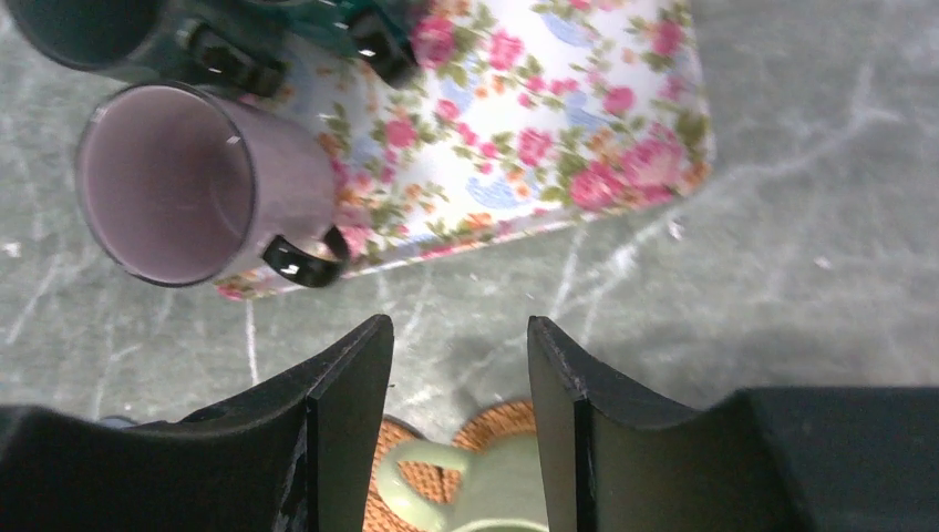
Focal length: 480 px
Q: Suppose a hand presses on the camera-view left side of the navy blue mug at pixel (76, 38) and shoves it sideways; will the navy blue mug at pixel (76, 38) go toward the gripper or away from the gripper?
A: Toward the gripper
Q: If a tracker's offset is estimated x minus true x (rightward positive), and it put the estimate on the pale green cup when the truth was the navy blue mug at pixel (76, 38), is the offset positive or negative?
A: Positive
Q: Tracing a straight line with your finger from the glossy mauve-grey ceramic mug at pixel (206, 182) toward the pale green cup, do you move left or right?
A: Right
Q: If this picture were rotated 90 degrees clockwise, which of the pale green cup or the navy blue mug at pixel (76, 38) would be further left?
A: The pale green cup
